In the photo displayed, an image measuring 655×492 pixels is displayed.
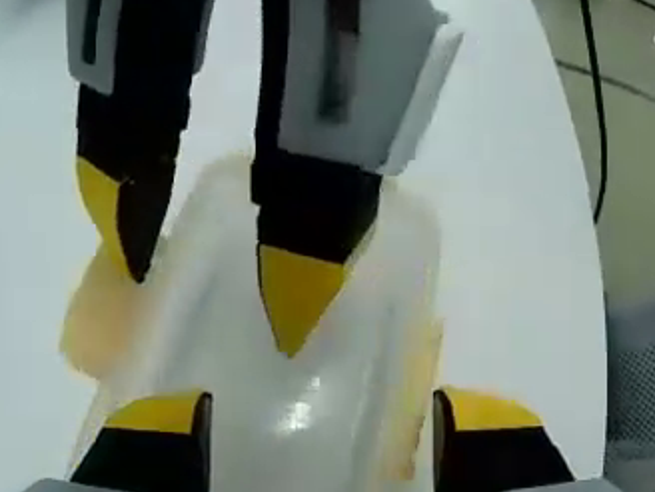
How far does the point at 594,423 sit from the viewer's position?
196 millimetres

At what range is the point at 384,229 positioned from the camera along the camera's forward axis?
25.3cm

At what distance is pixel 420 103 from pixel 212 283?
0.610ft

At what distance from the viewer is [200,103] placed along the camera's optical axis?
298 millimetres

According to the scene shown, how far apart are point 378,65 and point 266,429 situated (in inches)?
7.17

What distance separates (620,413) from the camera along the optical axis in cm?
21.2

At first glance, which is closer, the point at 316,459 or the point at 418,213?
the point at 316,459

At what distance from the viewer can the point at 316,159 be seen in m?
0.080

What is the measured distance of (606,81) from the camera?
1.645 meters

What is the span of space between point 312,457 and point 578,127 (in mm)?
1736

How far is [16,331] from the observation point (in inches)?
8.14

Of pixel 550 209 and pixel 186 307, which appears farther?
pixel 550 209

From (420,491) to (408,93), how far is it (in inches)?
7.49

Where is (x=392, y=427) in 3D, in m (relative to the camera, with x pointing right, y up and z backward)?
(0.032, -0.092, -0.199)

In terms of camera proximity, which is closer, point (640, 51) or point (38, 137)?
point (38, 137)

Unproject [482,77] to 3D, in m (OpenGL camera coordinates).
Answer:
(0.135, 0.144, -0.330)

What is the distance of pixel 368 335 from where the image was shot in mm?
222
